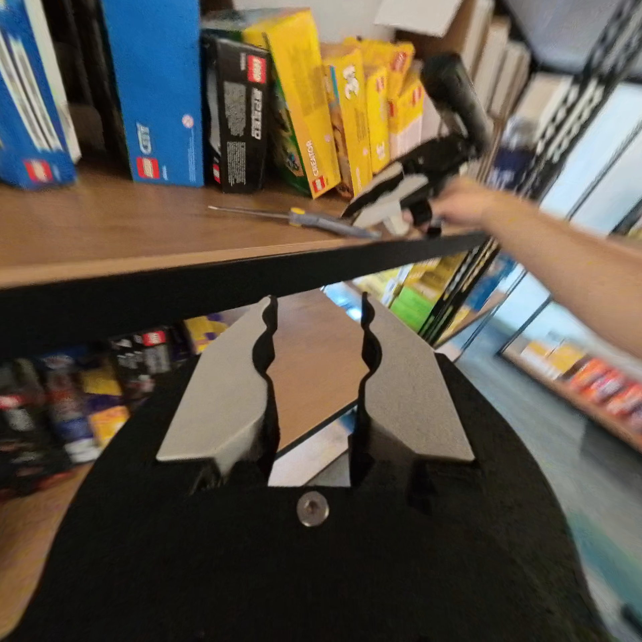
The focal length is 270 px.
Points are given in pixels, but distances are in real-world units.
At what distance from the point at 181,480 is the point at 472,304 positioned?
1.653m

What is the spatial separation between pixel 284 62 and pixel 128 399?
1.973 feet

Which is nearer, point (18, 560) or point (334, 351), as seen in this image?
point (18, 560)

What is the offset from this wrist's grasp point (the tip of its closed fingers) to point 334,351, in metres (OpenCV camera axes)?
(0.048, 0.120, 0.785)

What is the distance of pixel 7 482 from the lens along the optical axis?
16.31 inches

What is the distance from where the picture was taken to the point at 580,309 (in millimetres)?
302

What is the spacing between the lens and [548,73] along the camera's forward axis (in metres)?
1.470

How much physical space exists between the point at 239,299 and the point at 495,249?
87.5 centimetres

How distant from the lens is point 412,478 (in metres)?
0.064

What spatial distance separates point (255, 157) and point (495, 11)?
143.3 cm

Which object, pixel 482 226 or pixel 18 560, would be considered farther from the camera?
pixel 18 560

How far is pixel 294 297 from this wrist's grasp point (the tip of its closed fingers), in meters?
0.982

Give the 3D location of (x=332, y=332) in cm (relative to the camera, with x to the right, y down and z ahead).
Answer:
(4.2, 4.2, 101.7)

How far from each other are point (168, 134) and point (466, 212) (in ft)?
1.188

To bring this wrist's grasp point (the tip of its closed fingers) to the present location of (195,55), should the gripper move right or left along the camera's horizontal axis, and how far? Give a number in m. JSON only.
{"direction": "left", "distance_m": 0.121}

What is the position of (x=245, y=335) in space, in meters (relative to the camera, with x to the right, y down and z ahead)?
(-0.029, 0.006, 0.102)

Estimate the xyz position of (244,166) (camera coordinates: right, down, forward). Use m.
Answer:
(-0.096, -0.193, 0.337)

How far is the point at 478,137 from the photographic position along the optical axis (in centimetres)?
30.6

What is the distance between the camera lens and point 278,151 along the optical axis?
41.2 centimetres

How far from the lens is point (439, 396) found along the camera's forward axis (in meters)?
0.077

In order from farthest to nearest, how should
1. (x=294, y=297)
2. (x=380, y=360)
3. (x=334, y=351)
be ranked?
(x=294, y=297) > (x=334, y=351) > (x=380, y=360)

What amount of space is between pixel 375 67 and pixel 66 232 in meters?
0.413

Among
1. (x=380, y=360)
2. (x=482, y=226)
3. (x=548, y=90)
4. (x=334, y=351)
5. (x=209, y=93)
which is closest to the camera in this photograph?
(x=380, y=360)

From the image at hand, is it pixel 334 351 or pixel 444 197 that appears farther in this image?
pixel 334 351

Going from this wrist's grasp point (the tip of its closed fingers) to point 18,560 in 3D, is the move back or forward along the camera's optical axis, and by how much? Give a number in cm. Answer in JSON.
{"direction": "forward", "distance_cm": 24.7}

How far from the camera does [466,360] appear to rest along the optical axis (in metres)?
2.284

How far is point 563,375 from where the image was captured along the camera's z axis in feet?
7.379
